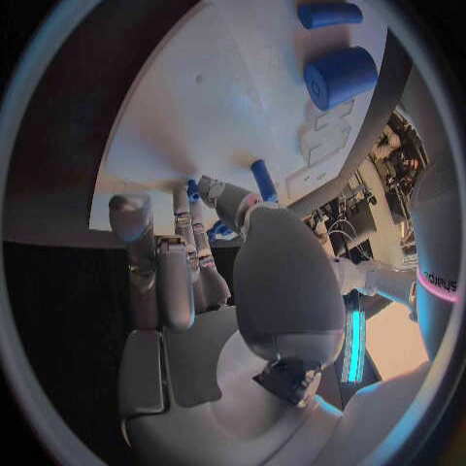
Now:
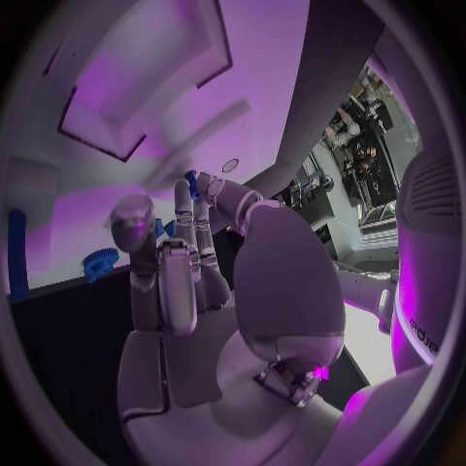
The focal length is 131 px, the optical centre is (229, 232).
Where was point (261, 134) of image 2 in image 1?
[336, 161]
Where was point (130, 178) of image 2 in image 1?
[289, 173]
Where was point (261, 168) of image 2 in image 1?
[329, 180]
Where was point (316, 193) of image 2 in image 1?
[360, 207]
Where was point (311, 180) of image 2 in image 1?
[355, 193]
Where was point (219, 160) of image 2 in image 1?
[318, 173]
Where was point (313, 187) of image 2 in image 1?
[356, 201]
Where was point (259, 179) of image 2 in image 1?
[324, 187]
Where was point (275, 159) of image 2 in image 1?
[337, 174]
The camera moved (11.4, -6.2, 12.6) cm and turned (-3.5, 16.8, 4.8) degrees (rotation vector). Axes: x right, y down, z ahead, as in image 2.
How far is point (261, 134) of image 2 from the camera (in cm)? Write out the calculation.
In image 1: (336, 161)
Lens distortion: too large to triangulate
Depth by eye ~ 13.4 cm
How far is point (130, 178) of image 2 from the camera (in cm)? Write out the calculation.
In image 1: (289, 173)
Lens distortion: too large to triangulate
Depth by eye ~ 8.6 cm
